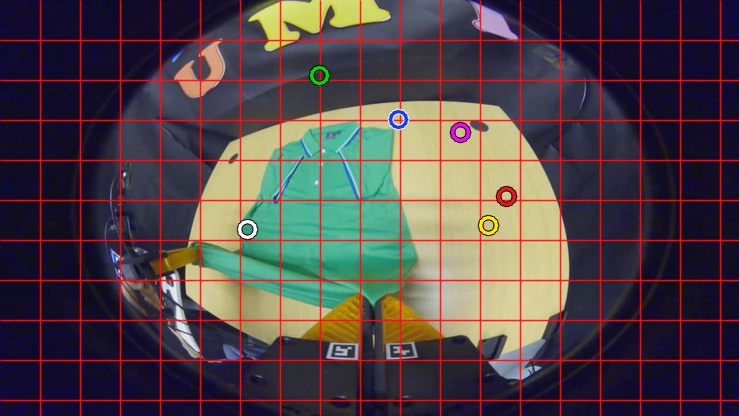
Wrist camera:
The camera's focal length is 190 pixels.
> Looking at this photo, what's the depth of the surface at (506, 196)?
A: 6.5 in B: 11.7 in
B
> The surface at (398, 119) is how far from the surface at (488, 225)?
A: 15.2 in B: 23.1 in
A
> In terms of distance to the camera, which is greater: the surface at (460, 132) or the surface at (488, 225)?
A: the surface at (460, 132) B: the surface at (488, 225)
A
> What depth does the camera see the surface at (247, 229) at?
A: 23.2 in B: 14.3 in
B
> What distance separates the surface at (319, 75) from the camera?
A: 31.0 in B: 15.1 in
B
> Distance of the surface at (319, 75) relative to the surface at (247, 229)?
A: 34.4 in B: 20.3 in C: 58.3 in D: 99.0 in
B
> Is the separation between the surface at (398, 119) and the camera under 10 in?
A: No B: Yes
A
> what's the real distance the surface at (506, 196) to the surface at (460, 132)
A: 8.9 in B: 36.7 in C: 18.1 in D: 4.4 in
A
